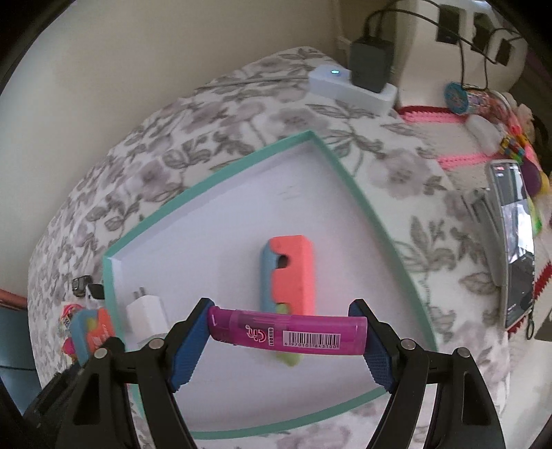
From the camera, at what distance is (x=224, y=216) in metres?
0.209

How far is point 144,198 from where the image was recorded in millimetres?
251

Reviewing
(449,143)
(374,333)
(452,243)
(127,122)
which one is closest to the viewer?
(374,333)

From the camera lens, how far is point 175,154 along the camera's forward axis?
9.74 inches

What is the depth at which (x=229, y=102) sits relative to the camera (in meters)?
0.270

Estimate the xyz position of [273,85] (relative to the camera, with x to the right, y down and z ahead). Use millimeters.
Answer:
(-9, -243, 263)

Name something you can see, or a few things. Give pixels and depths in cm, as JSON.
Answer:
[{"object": "white charger", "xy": [146, 319], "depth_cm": 16.8}, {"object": "coral-and-blue toy knife", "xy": [293, 273], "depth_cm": 15.8}, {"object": "glossy magenta glue stick", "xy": [288, 332], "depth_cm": 8.8}]

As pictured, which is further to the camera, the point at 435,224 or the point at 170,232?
the point at 170,232

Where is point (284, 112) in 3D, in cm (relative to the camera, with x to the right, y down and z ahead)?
(0.6, -17.0, 23.8)

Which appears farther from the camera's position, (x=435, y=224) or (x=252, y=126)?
(x=252, y=126)

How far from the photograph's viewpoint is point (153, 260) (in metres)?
0.215

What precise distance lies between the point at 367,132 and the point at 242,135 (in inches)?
5.99

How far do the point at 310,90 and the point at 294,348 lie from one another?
30.4 cm

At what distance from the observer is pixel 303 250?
0.528 feet

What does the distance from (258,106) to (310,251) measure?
221 millimetres

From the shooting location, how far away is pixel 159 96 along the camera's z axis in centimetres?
32.1

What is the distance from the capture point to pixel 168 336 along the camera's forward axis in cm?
7.5

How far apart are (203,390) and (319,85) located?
38.2 centimetres
